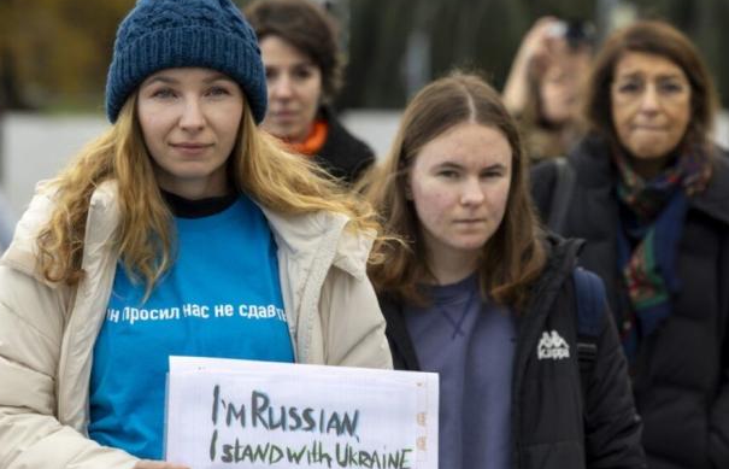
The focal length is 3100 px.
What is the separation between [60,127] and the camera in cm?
2758

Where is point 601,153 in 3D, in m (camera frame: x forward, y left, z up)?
(8.51, -0.65, 0.22)

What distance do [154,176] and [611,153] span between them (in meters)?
3.17

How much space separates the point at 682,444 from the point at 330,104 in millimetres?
1840

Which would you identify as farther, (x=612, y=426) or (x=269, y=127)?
(x=269, y=127)

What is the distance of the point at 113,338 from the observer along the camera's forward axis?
5305mm

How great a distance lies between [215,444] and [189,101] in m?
0.62

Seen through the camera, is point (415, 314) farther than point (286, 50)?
No

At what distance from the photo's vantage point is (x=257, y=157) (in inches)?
224

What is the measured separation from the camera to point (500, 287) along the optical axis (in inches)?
262

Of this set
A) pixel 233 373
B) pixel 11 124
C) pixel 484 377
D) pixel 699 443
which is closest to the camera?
pixel 233 373

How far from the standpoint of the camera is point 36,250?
5281 millimetres

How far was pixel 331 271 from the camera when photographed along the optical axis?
5.68 meters

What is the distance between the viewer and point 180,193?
222 inches

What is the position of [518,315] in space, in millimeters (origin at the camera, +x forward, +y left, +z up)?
(6646, -330, -173)

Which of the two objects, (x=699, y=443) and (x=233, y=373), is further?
(x=699, y=443)

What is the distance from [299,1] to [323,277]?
11.8 ft

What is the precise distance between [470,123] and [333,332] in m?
1.34

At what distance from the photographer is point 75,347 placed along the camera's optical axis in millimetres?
5268

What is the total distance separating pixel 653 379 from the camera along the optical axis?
807 cm

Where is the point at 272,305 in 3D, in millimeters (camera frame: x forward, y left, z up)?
(5509, 162, -126)

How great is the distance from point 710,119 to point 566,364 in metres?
2.35

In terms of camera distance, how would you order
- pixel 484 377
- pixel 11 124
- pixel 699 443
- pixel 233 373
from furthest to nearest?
1. pixel 11 124
2. pixel 699 443
3. pixel 484 377
4. pixel 233 373
